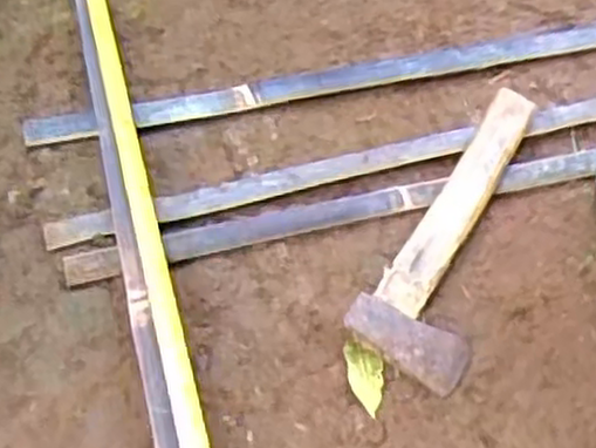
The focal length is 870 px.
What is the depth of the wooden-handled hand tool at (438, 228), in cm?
67.2
